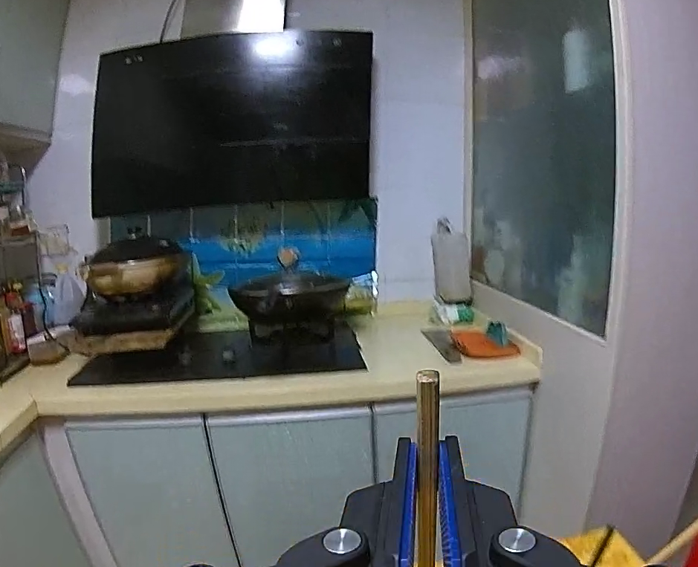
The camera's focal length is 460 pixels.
Operator: Checking: how far is pixel (297, 324) from my camera right now (centimetres)?
Robot: About 125.2 centimeters.
Operator: Pixel (634, 371) or pixel (299, 282): which one is nearer the camera?
Robot: Should be pixel (634, 371).
Operator: From this vantage point, how far off is pixel (135, 413) (centimetres)?
Robot: Depth: 89.4 centimeters.
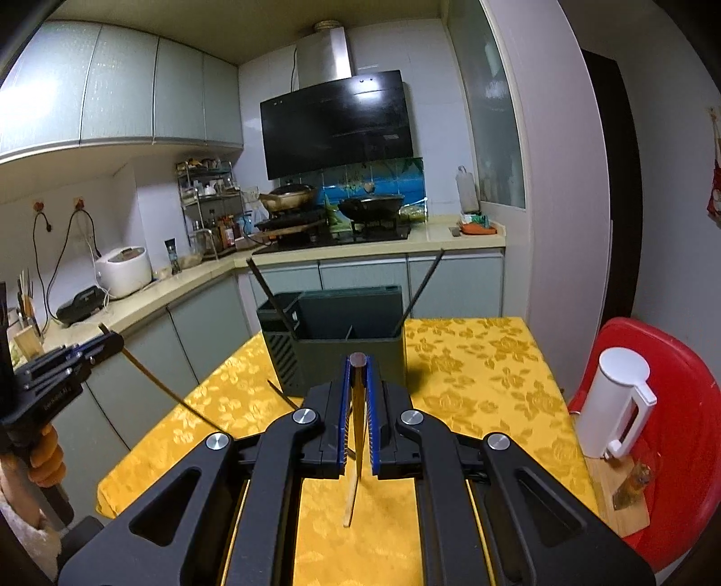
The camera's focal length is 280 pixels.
Operator: Checking: how far is pixel (425, 264) from my camera right now (centimetres)?
Robot: About 103.7 centimeters.
Operator: Pixel (555, 225) or pixel (259, 211): which one is nearer the camera?
Robot: Should be pixel (555, 225).
Operator: From this vantage point, how far off is pixel (457, 335) (centimetres)?
Robot: Depth: 55.3 centimeters.
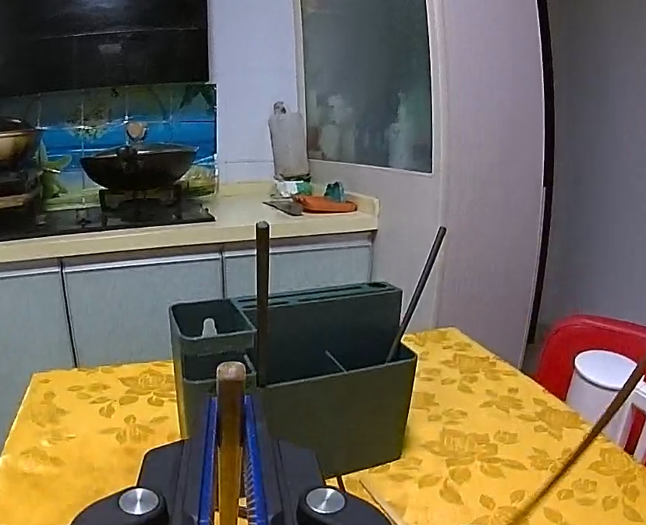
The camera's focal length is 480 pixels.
Operator: Checking: how far is pixel (521, 434) from my camera right now (centimetres)?
Robot: About 48.5 centimeters.
Operator: Pixel (57, 363) or pixel (157, 131): which one is nearer the camera?
Robot: Should be pixel (57, 363).
Operator: From this vantage point, how far off is pixel (175, 93) (centimetres)?
Robot: Depth: 145.2 centimeters.
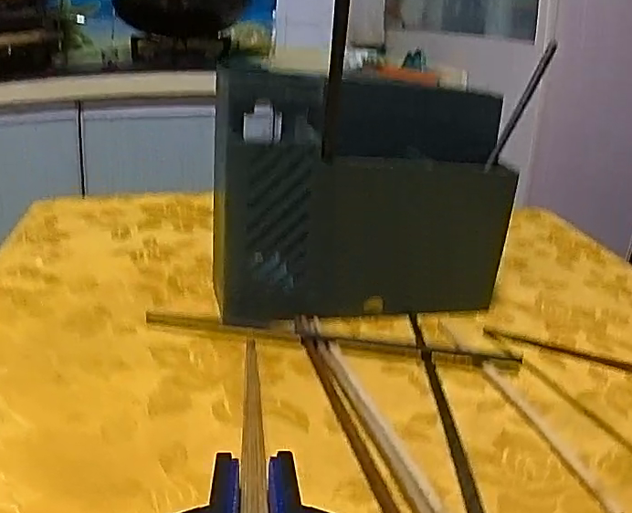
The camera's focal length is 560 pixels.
Operator: Checking: how far is pixel (404, 478) from my camera right now (centimetres)?
Robot: About 24.9 centimeters.
Operator: Pixel (262, 11) or pixel (270, 235): which one is nearer the camera?
Robot: Should be pixel (270, 235).
Operator: From this vantage point, how far off is pixel (7, 362) (centimetres)?
Robot: Depth: 30.2 centimeters.
